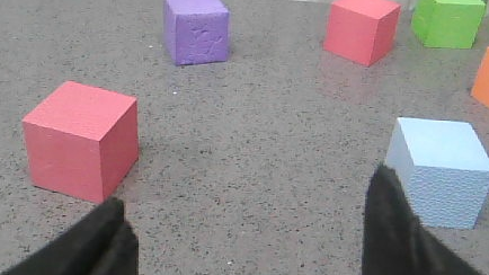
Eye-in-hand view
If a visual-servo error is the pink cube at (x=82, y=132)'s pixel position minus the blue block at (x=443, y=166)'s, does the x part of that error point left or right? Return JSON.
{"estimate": "left"}
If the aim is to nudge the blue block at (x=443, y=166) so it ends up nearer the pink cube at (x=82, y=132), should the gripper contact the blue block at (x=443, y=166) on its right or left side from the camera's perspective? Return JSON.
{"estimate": "right"}
